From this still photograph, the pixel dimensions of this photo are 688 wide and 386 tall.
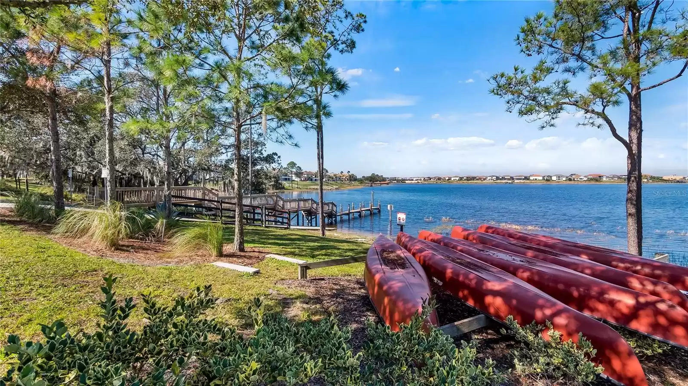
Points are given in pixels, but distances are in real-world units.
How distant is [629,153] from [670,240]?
1623 cm

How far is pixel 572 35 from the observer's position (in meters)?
6.58

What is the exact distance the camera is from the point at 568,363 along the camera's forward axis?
2492 millimetres

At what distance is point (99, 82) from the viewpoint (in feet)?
31.4

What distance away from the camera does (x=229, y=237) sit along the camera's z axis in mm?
9312

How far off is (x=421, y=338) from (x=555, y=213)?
1487 inches

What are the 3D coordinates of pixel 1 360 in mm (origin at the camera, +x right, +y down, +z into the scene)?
(-3103, 1519, 2549)

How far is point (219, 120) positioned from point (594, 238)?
22334 mm

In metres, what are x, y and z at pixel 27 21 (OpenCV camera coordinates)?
(-3.54, -1.92, 3.15)

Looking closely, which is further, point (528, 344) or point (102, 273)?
point (102, 273)

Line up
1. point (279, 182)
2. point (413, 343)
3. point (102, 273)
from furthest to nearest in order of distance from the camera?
point (279, 182), point (102, 273), point (413, 343)

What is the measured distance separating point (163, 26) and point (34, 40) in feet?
6.72

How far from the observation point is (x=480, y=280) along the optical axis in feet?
12.5

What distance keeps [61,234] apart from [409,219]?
25020mm

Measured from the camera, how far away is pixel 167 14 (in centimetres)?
513

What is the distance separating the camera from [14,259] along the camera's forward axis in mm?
4930

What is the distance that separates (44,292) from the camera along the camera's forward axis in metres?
4.00

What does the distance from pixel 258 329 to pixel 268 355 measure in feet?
1.21

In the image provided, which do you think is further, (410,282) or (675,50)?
(675,50)

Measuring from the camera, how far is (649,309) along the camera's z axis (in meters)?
3.17

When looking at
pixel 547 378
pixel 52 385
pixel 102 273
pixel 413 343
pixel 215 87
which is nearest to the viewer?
pixel 52 385

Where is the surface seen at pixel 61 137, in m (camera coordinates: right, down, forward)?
(-18.96, -3.74, 18.92)

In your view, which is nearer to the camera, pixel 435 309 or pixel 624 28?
pixel 435 309
